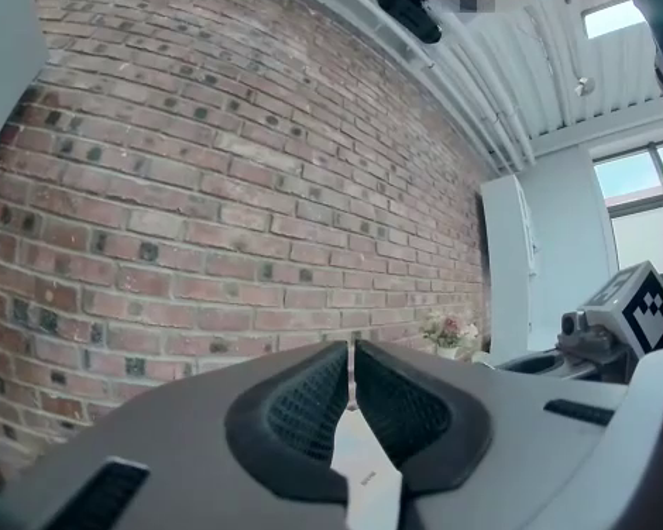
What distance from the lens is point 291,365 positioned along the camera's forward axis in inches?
3.22

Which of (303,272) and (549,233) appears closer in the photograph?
(303,272)

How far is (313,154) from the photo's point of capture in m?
0.626

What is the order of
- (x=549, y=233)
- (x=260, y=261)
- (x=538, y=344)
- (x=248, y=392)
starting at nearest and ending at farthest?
1. (x=248, y=392)
2. (x=260, y=261)
3. (x=538, y=344)
4. (x=549, y=233)

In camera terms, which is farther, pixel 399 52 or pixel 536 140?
pixel 536 140

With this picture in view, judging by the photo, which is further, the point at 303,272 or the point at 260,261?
the point at 303,272

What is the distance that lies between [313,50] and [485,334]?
209.2 centimetres

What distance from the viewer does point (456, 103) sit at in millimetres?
1361

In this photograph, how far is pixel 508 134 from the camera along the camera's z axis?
158.6 centimetres

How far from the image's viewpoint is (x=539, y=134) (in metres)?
1.803

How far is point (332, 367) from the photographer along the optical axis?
0.314 ft

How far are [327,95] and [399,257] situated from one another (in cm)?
71.2

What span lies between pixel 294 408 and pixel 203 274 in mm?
466

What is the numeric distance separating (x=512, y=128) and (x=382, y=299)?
227.2 cm

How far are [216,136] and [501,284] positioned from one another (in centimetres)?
174.7

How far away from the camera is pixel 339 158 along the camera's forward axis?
684mm

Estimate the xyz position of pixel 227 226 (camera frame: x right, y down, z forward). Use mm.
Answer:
(-247, -88, 479)

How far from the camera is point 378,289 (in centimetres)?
74.9

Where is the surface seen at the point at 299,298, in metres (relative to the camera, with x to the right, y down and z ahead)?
(-0.085, 0.090, 0.575)

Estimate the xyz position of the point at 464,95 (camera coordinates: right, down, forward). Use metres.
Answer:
(1.110, -1.414, 1.250)

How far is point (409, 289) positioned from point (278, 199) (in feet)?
2.053

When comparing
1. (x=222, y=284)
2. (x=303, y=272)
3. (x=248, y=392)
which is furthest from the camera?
(x=303, y=272)

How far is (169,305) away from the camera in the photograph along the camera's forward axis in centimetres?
40.3
